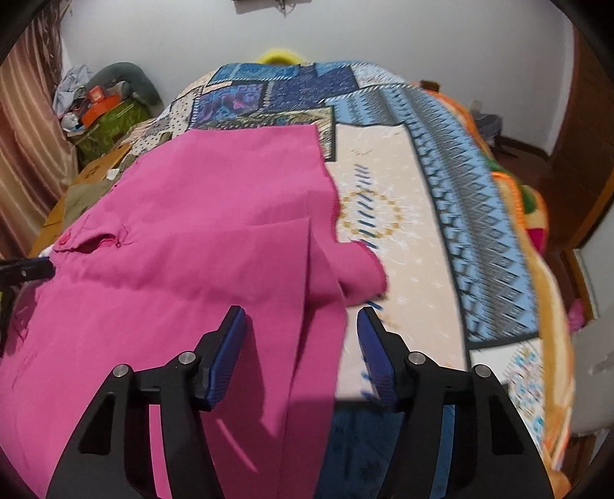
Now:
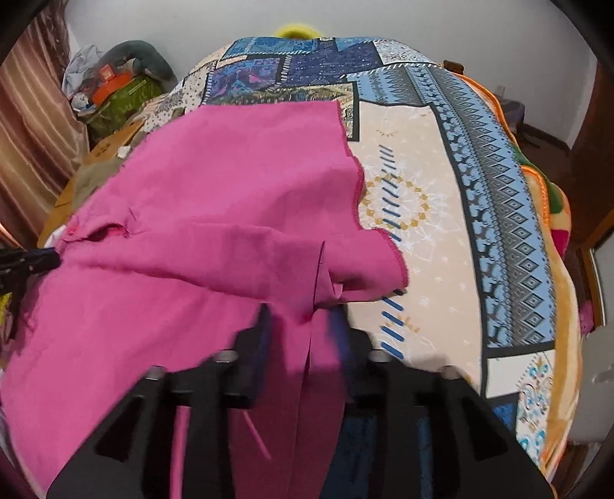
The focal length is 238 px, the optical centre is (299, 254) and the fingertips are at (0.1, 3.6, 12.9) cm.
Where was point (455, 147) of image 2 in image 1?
[426, 161]
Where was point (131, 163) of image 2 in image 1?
[122, 183]
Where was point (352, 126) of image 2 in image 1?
[329, 148]
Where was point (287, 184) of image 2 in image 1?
[269, 202]
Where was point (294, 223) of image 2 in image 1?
[278, 233]
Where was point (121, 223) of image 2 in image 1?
[114, 234]
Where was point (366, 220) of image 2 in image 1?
[343, 231]
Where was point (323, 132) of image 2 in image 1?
[302, 154]
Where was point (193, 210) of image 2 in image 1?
[181, 224]
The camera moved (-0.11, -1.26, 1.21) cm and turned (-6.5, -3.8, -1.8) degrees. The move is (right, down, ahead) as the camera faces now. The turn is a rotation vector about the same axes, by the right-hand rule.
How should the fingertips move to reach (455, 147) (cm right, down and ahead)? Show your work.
In image 1: (426, 161)
Lens distortion: too large to triangulate
Depth ≈ 18.5 cm
Right of the camera ≈ 15.8 cm
Down from the camera ≈ -10.9 cm
Offset = (right, down, depth) - fingertips = (15.8, -10.9, 18.5) - (0.1, 3.6, 12.9) = (15.7, -14.5, 5.6) cm
Would the fingertips close on that exact spot? no
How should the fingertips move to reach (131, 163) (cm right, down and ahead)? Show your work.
In image 1: (122, 183)
Lens distortion: too large to triangulate
Depth ≈ 19.7 cm
Right of the camera ≈ -18.4 cm
Down from the camera ≈ -9.9 cm
Offset = (right, down, depth) - fingertips = (-18.4, -9.9, 19.7) - (0.1, 3.6, 12.9) = (-18.5, -13.5, 6.8) cm
Would the fingertips close on that exact spot? no
